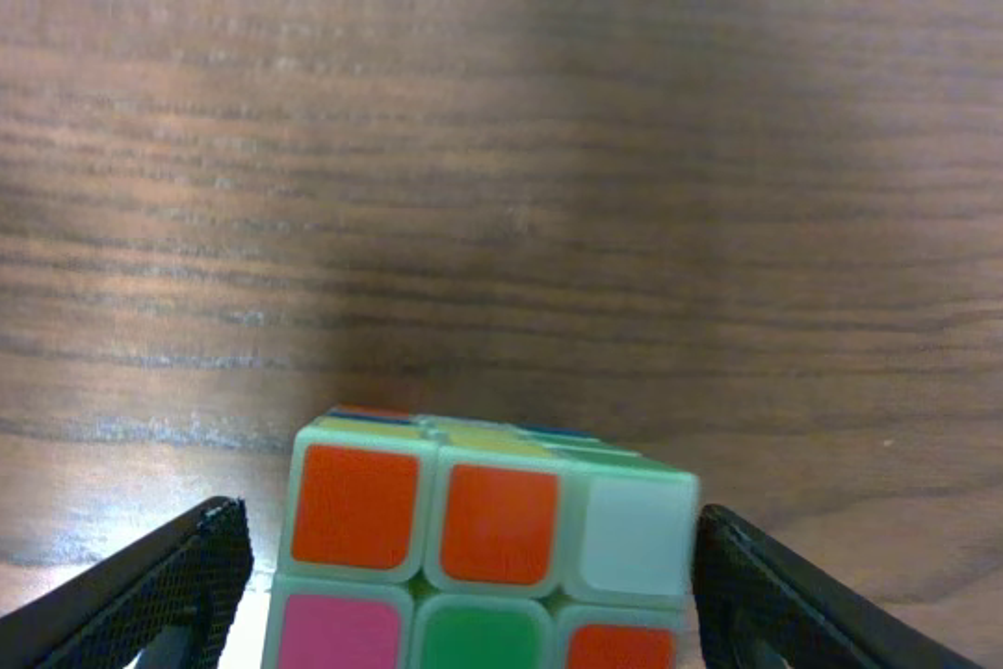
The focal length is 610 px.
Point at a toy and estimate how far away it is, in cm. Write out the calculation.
Location: (491, 537)
Edge pixels: (283, 534), (687, 579)
Apparent size = sqrt((687 - 283)^2 + (579 - 534)^2) = 406 px
Physical size ≈ 5.4 cm
Distance from the camera = focal length * physical size / apparent size = 610 * 5.4 / 406 = 8.1 cm
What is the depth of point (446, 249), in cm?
13.8
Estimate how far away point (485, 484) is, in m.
0.08
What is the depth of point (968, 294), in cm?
15.4
